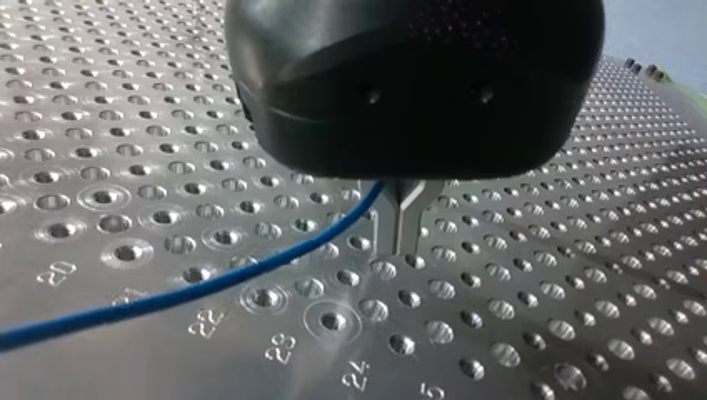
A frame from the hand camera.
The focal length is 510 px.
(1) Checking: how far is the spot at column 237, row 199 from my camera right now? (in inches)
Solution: I'd estimate 7.0 inches.
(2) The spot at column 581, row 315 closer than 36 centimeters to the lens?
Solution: Yes
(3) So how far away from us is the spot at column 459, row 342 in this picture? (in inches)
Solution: 5.8 inches or so.
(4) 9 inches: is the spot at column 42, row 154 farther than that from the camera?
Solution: No
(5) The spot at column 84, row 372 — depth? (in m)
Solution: It's 0.109 meters away.
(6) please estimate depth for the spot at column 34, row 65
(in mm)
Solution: Its depth is about 221 millimeters.
